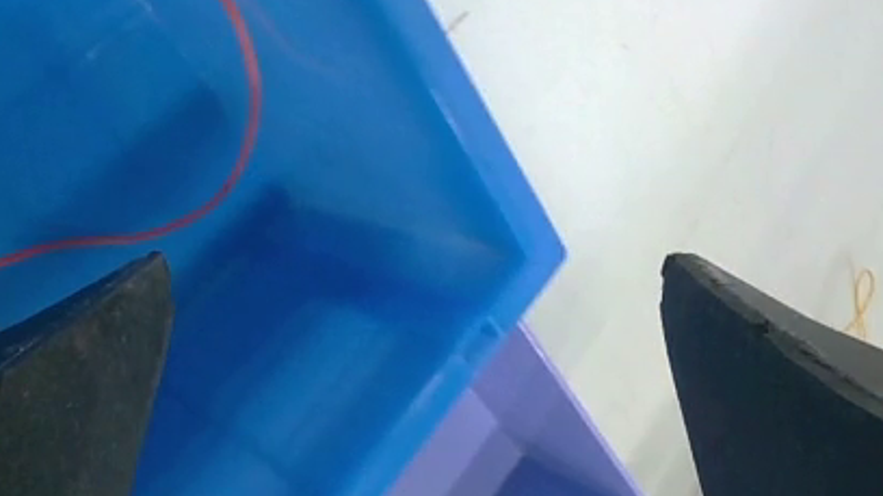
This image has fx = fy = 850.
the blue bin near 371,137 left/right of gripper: left
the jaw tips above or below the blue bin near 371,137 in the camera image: below
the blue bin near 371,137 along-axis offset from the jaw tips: 6.5 centimetres
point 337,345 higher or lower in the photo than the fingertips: lower
